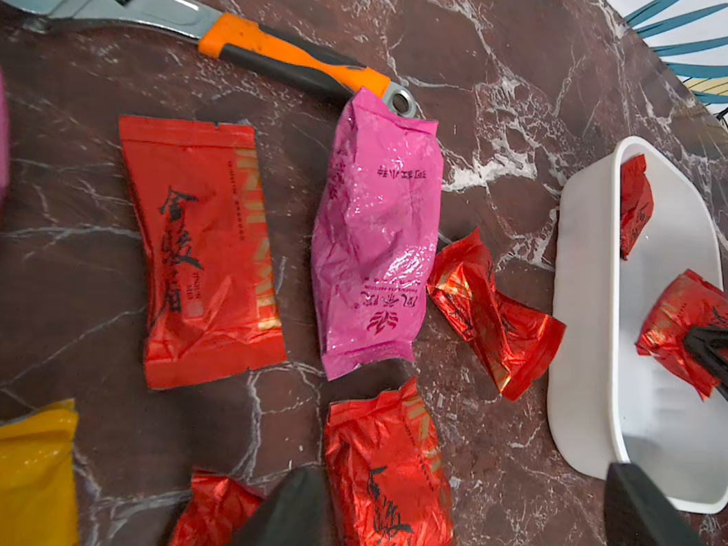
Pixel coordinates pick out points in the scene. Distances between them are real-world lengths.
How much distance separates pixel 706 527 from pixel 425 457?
1.128ft

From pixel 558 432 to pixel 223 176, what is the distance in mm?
248

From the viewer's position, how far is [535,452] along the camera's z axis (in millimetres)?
309

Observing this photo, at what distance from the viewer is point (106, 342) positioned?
21.1 cm

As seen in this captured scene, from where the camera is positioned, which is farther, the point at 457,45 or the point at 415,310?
the point at 457,45

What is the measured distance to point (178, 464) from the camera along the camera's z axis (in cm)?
21.6

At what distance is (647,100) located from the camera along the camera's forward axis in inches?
18.90

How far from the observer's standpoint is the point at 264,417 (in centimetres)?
23.4

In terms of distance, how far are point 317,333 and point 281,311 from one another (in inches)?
0.82

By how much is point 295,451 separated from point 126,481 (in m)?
0.07

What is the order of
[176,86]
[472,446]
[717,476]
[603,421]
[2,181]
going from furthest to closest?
[717,476], [472,446], [603,421], [176,86], [2,181]

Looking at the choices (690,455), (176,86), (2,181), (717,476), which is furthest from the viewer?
(690,455)

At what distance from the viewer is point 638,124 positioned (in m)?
0.46

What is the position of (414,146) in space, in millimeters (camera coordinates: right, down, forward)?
(27, -62, 238)

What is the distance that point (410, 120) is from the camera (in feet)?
0.78

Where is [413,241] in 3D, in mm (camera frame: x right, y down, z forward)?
(26, -15, 229)

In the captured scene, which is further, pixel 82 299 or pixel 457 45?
pixel 457 45

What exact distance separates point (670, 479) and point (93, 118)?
42.0 cm

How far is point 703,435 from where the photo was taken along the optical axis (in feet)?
1.10

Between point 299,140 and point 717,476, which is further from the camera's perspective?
point 717,476

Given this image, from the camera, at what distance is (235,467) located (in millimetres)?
225

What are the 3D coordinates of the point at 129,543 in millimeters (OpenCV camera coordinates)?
(-82, 91, 205)

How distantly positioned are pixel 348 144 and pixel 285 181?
45 millimetres
